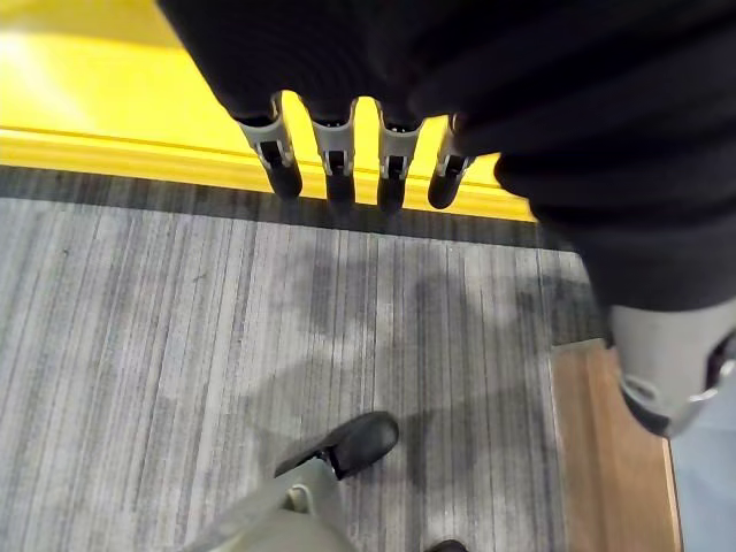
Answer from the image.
Between the point at (89, 522) and the point at (695, 225), which is nearer the lens? Answer: The point at (695, 225)
What's the camera depth reading for the point at (533, 139)? Answer: Roughly 6.4 centimetres
Distance of the point at (84, 352) from camera < 80 centimetres? (Y/N) Answer: Y
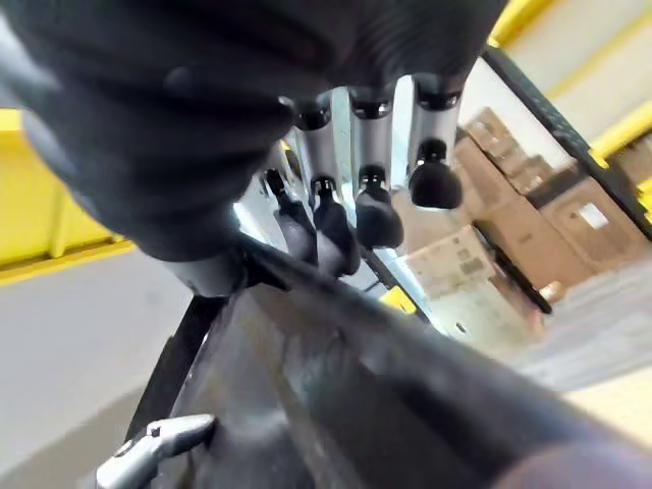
Between the point at (409, 59) and the point at (258, 416), which is nearer the lens? Answer: The point at (409, 59)
What's the camera depth reading for the point at (269, 395)? Answer: Roughly 10.3 centimetres
Distance of the point at (217, 126) from camera < 8.9 centimetres? (Y/N) Answer: Y
